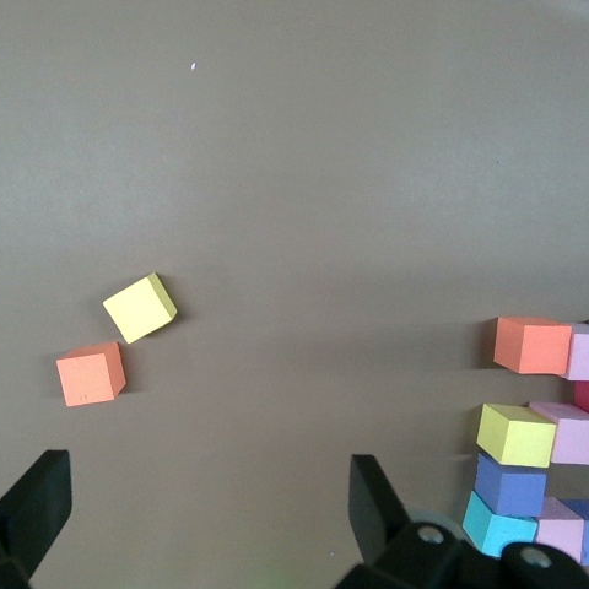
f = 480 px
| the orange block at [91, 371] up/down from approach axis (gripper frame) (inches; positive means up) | -2.3 |
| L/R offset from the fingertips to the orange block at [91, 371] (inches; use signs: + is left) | 6.7 |
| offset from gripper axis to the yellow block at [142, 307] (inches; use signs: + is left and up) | 4.2, 0.7 |
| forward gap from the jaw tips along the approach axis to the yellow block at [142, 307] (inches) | 15.8 |
